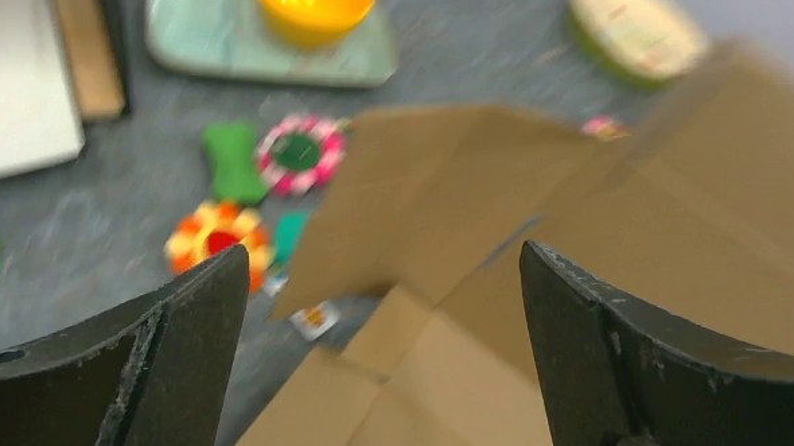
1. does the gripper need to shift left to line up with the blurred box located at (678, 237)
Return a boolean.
false
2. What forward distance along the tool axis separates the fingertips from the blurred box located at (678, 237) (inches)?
approx. 2.3 inches
